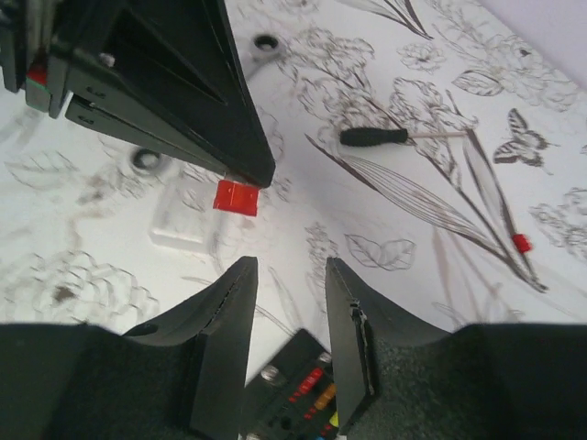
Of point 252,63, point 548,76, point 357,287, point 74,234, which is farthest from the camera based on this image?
point 548,76

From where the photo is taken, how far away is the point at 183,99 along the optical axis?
0.131m

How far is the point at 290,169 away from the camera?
0.357 meters

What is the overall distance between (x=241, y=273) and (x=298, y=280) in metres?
0.194

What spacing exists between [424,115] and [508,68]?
16.4 cm

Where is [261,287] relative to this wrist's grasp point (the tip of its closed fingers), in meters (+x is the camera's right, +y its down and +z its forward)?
(-0.023, 0.037, 0.152)

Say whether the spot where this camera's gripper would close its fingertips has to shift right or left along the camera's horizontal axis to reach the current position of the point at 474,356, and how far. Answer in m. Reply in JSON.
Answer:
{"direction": "right", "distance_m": 0.023}

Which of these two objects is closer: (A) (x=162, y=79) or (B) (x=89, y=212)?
(A) (x=162, y=79)

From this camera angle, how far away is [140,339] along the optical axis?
6.8 centimetres

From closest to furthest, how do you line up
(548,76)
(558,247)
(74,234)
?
(74,234)
(558,247)
(548,76)

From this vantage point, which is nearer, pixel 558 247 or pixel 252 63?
pixel 558 247

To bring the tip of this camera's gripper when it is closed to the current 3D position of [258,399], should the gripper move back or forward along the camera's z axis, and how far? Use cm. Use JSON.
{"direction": "forward", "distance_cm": 11.1}

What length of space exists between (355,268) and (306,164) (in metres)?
0.115

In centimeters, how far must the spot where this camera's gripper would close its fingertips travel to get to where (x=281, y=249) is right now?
17.0

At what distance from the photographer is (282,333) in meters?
0.287

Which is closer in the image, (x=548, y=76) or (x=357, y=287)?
(x=357, y=287)

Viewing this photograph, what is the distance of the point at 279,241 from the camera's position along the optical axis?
32.1 cm

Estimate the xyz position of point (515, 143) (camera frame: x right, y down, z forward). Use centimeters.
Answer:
(25.1, -9.0, 41.1)

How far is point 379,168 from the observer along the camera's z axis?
37.1 centimetres

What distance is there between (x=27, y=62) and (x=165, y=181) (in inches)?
8.75

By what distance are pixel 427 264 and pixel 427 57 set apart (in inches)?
11.23

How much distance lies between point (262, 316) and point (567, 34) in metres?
0.535

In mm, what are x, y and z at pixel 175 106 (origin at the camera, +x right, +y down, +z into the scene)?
(-43, -41, 128)

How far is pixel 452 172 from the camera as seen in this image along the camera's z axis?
14.98 inches

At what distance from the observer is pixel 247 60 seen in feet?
1.336

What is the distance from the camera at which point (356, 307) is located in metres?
0.091

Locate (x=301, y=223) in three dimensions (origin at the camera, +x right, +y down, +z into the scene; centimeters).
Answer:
(0.4, 0.1, 33.2)
